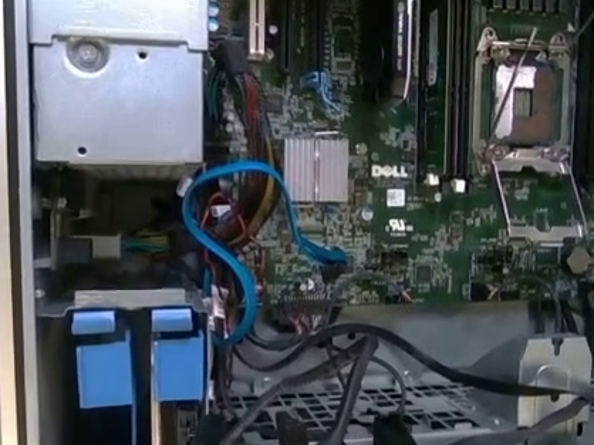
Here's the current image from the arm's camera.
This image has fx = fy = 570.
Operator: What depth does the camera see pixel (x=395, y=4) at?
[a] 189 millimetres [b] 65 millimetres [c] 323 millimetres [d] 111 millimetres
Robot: c
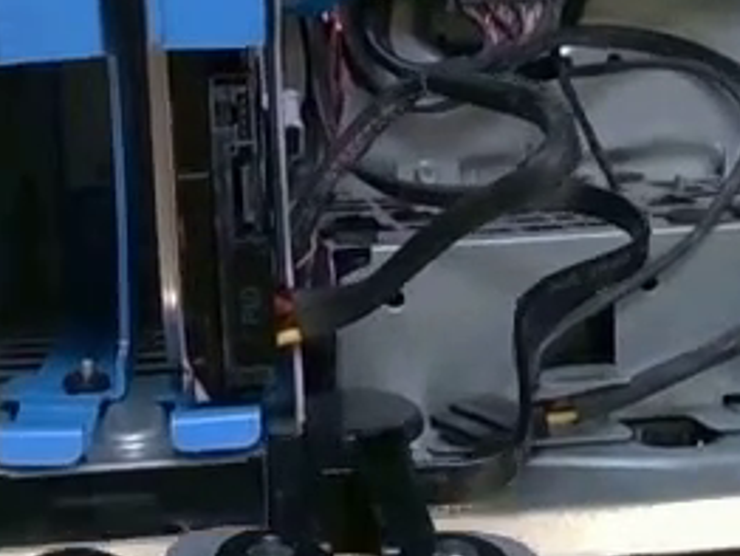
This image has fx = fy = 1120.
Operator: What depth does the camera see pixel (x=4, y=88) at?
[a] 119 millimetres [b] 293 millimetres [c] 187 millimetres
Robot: b
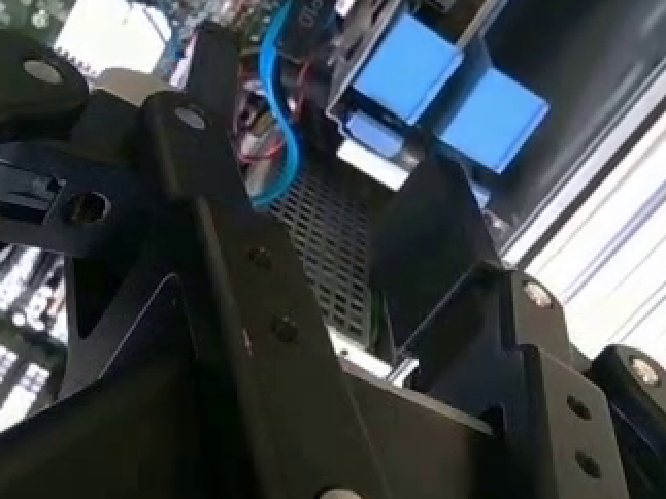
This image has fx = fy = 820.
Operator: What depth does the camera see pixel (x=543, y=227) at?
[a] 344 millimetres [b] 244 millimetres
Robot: b
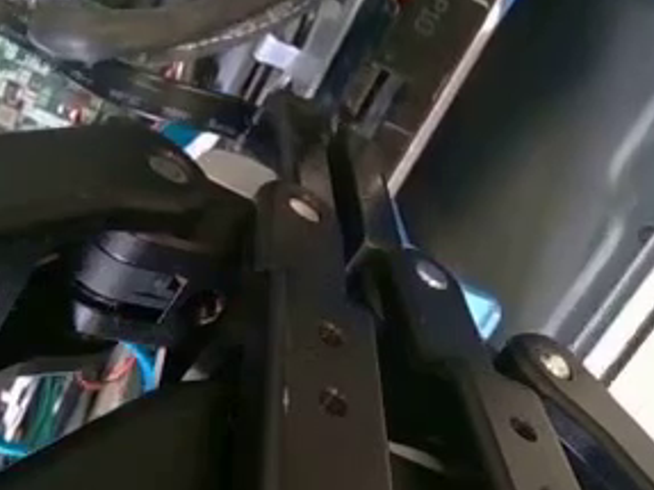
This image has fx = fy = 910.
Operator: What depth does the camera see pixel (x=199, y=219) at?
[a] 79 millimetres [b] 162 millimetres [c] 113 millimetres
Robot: c
